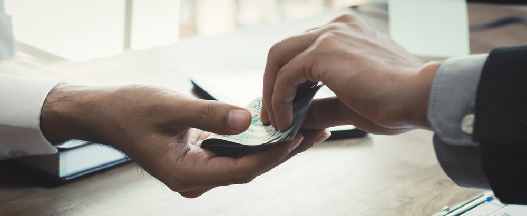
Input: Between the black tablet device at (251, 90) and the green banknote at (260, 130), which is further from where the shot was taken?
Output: The black tablet device.
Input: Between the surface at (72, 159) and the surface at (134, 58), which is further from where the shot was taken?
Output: The surface at (134, 58).
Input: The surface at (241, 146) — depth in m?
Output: ~0.583 m.
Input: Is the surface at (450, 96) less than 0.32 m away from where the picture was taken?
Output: No.
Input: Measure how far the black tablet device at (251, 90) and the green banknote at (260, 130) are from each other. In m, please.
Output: ~0.198 m.
